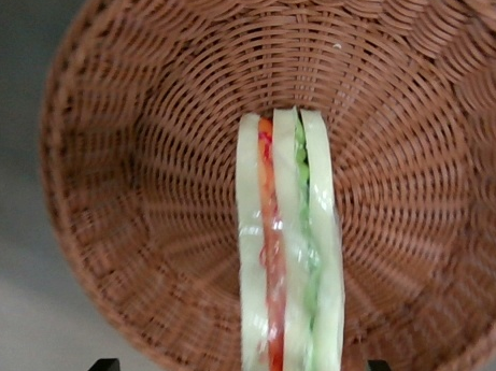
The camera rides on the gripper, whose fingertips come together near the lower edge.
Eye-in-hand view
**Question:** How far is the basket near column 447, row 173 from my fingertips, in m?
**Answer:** 0.163 m.

